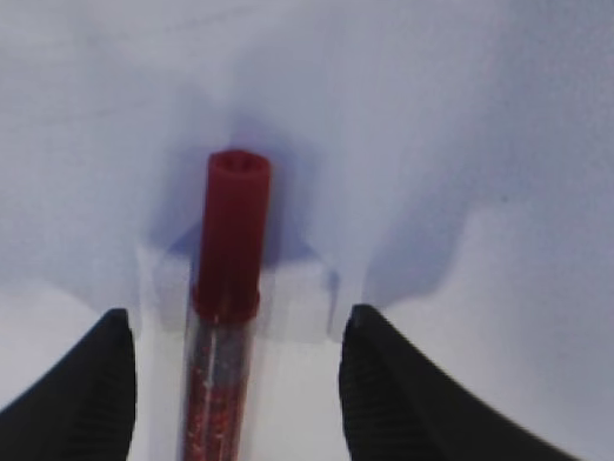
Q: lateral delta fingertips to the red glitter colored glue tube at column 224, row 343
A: Left: 2 millimetres.
